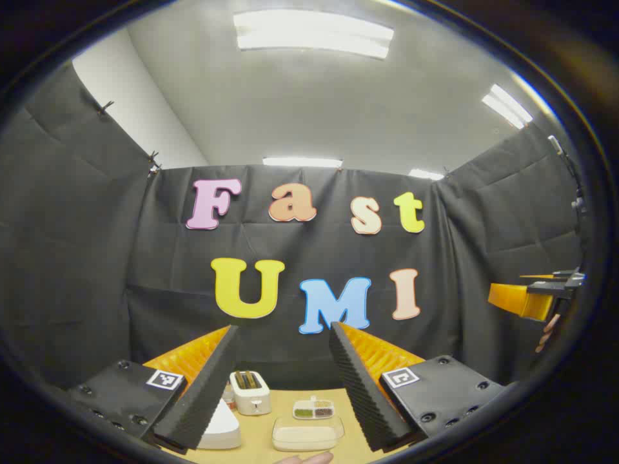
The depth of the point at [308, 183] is 116.2 centimetres.
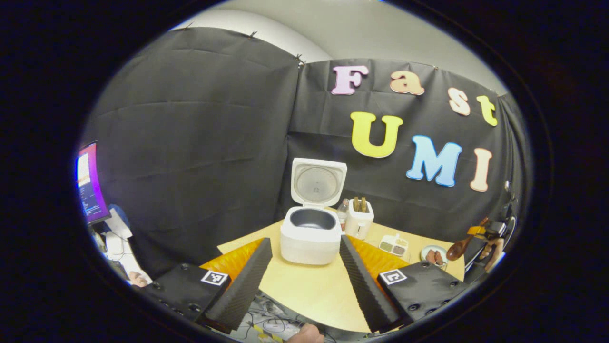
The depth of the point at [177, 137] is 56.0 centimetres.
